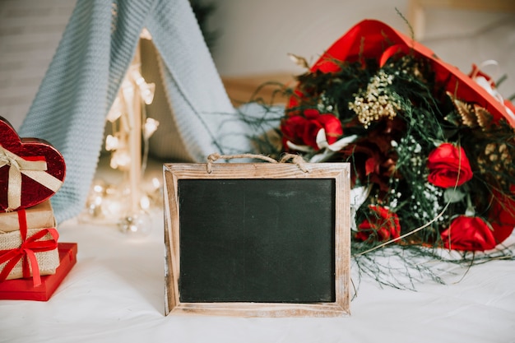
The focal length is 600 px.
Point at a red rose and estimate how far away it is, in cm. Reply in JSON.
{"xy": [468, 234], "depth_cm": 93.2}
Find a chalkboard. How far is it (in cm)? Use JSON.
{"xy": [257, 238], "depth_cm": 73.7}
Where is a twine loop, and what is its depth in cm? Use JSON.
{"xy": [257, 156], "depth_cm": 73.0}
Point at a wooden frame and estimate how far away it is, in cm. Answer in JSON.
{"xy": [260, 174], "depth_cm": 72.8}
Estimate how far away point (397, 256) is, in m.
0.93
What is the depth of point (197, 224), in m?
0.74
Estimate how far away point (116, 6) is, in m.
1.03
